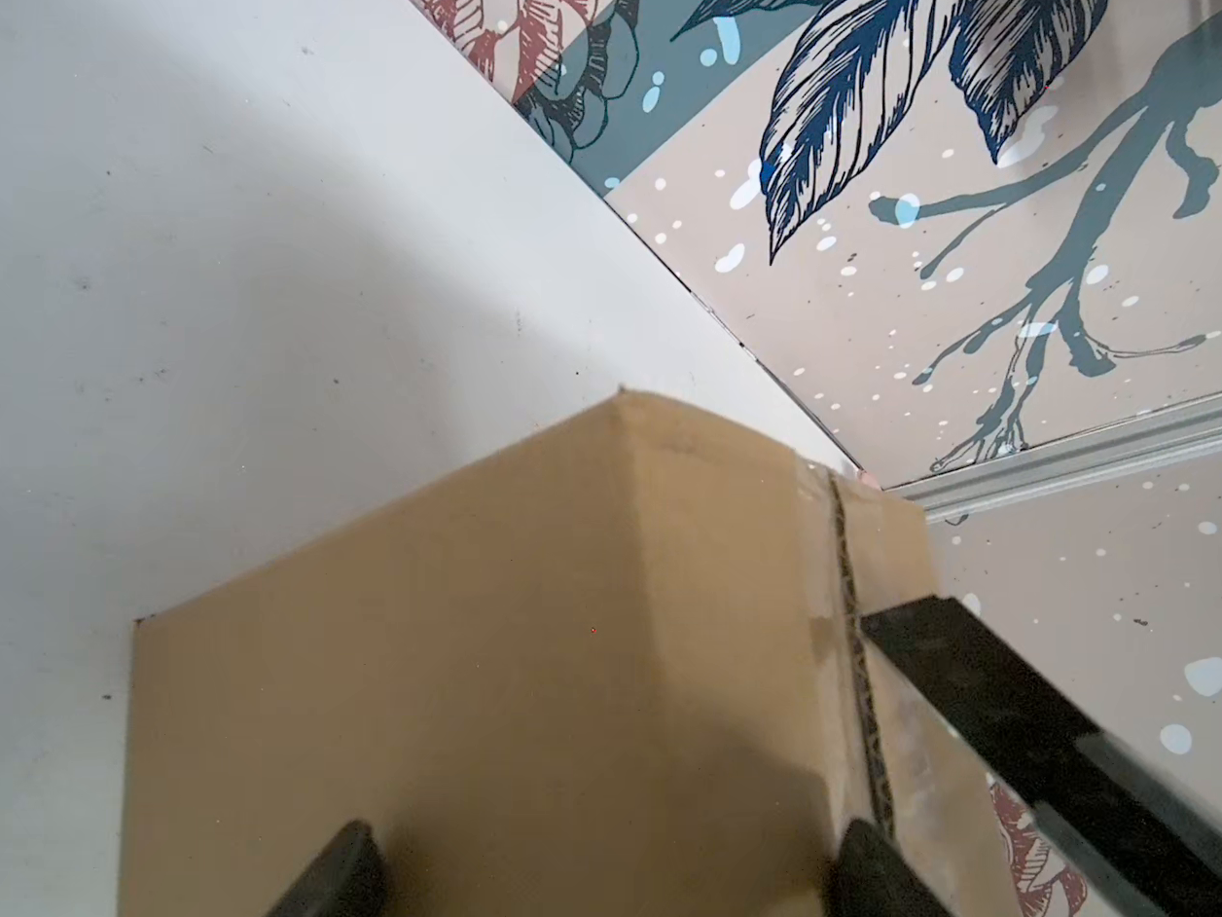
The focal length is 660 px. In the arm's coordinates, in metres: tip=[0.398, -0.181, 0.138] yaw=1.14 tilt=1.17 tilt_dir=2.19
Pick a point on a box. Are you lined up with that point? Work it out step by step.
Box: at (561, 670)
Going straight down, the gripper lands at: (595, 854)
Error right in the image ≈ -0.024 m
Error up in the image ≈ 0.019 m
Image right, in the arm's axes = (cos(yaw), sin(yaw)) = (cos(1.14), sin(1.14)) = (0.418, 0.909)
Image up, in the arm's axes = (-sin(yaw), cos(yaw)) = (-0.909, 0.418)
Move = error right · image right + error up · image up = -0.024 · (0.418, 0.909) + 0.019 · (-0.909, 0.418) = (-0.027, -0.014) m
Goal = tip + move = (0.398, -0.181) + (-0.027, -0.014) = (0.371, -0.195) m
Distance to move = √((-0.027)² + (-0.014)²) = 0.030 m
Lined up (within 0.02 m)? 0.030 ≥ 0.02, so no
